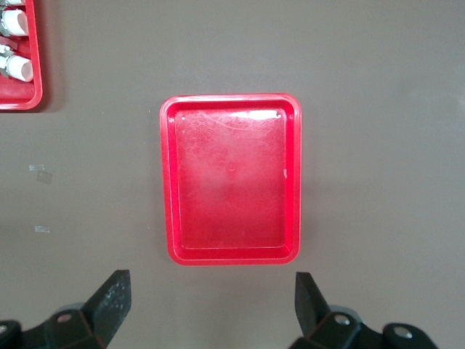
Operator: Would you mind estimating how wide the red tray at (231, 150) is?
A: 26.7 cm
B: 51.9 cm
Robot: A
Operator: What's the camera's distance to the red tray at (231, 150)?
A: 17.0 cm
B: 56.5 cm
C: 25.4 cm
D: 37.9 cm
Robot: B
